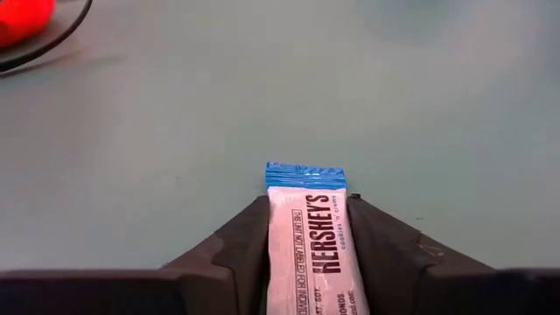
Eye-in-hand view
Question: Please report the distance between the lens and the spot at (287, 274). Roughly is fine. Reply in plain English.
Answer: The spot at (287, 274) lies at roughly 85 millimeters from the camera.

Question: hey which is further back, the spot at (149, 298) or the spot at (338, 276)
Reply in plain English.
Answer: When the spot at (149, 298) and the spot at (338, 276) are compared by camera distance, the farther is the spot at (338, 276).

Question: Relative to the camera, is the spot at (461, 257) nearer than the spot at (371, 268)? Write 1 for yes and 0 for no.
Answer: 1

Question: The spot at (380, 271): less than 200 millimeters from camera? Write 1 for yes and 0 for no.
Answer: 1

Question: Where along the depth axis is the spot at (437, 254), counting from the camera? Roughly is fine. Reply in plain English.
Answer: From the lens, the spot at (437, 254) is about 63 millimeters away.

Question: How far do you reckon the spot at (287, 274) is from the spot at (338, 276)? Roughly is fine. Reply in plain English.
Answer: Measured in 3D, the distance from the spot at (287, 274) to the spot at (338, 276) is 16 millimeters.

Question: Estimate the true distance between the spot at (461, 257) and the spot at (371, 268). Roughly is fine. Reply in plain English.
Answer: The distance separating the spot at (461, 257) and the spot at (371, 268) is roughly 26 millimeters.

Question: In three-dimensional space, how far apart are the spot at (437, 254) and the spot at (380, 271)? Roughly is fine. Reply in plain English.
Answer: The 3D distance between the spot at (437, 254) and the spot at (380, 271) comes to 18 millimeters.

